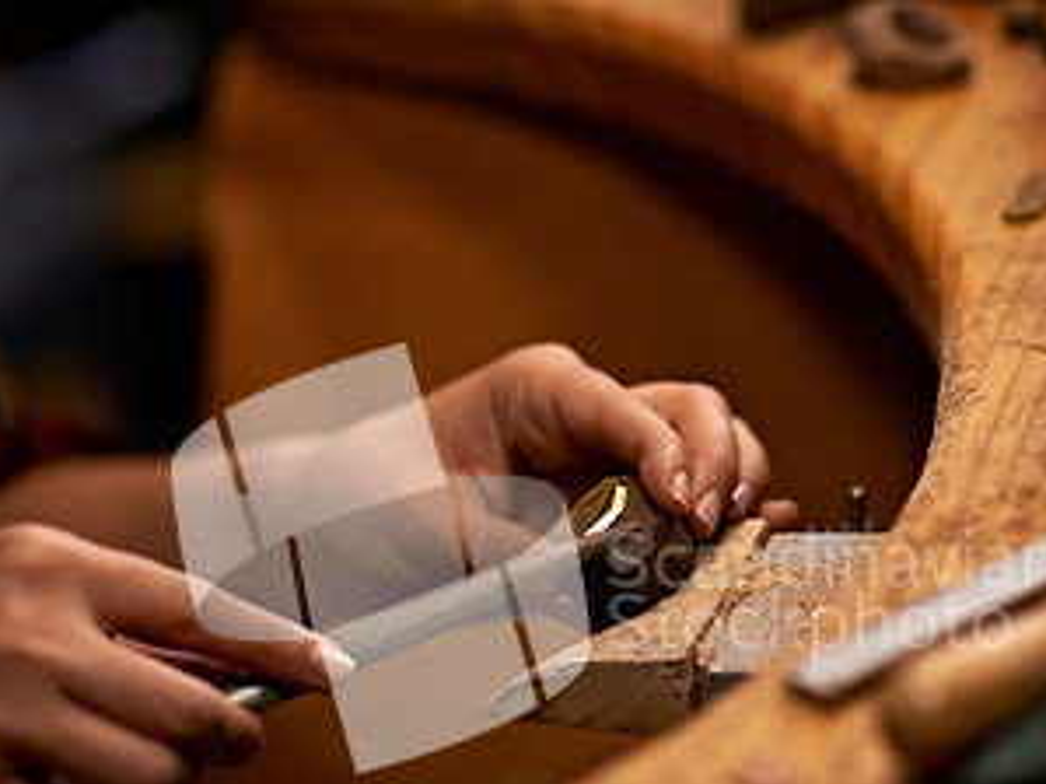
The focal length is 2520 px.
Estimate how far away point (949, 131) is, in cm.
94.2
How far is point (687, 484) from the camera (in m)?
0.738
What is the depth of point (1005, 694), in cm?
56.9
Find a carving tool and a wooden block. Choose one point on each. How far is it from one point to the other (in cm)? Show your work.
Carving tool: pixel (355, 642), depth ≈ 69.1 cm
Wooden block: pixel (652, 649), depth ≈ 68.8 cm
Offset in the image plane ≈ 8.2 cm
Depth offset = 69.1 − 68.8 = 0.3 cm
Straight-line distance = √(offset in the image plane² + depth offset²) = √(8.2² + 0.3²) = 8.2 cm
